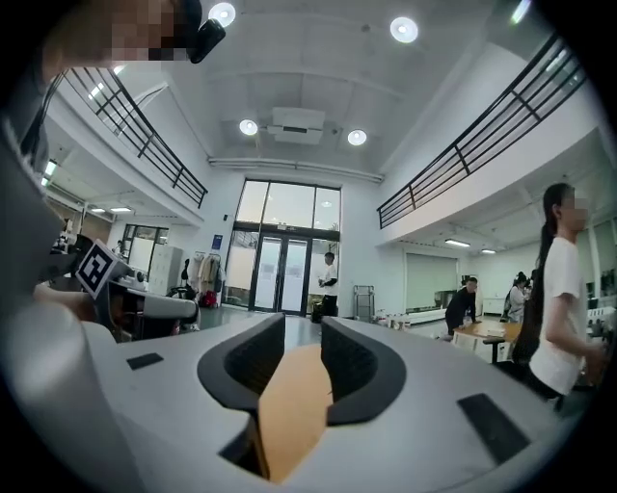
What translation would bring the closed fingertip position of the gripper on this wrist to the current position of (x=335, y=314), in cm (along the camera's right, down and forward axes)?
(81.4, 171.1, 342.2)

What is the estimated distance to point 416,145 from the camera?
8.441 feet

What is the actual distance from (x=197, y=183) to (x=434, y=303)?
28.979ft

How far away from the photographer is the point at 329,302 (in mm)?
3534

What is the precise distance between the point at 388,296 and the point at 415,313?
1358 millimetres

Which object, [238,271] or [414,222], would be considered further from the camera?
[238,271]

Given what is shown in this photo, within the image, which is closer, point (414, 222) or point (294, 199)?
point (414, 222)

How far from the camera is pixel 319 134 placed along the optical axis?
3323 mm

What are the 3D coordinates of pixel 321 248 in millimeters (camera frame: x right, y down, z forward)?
(494, 74, 4283)

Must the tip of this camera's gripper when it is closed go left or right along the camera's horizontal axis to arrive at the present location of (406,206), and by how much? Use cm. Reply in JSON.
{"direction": "right", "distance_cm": 249.0}

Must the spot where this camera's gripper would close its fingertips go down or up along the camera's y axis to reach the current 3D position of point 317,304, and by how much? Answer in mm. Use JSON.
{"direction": "down", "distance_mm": 1450}

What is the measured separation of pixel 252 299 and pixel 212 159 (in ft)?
15.18

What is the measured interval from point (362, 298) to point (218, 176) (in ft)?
19.50

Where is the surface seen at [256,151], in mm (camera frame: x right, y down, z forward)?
(-1636, -3250, 4344)

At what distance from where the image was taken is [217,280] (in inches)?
133.80

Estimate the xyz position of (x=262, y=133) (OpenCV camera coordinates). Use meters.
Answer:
(-1.293, -3.489, 3.734)

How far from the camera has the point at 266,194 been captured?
4.51 m

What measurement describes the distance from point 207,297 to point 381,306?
15.657 ft

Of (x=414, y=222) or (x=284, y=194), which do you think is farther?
(x=284, y=194)

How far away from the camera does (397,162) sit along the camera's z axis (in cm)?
341.6

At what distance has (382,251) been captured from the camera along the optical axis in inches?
162.22

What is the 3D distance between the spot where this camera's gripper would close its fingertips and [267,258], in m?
4.18

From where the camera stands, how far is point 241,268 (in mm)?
4049

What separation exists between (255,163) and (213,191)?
1.65 meters

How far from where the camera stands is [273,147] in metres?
4.34
